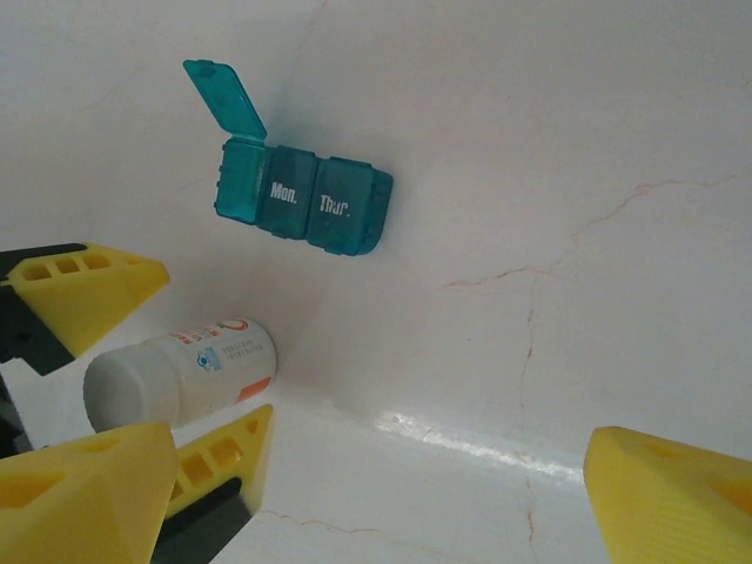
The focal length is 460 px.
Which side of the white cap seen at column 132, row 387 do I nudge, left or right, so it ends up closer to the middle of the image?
Left
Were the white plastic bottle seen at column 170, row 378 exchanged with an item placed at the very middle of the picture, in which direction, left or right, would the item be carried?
Left
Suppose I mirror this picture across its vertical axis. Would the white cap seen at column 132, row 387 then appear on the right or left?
Right
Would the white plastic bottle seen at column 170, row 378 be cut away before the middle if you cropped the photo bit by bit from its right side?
No
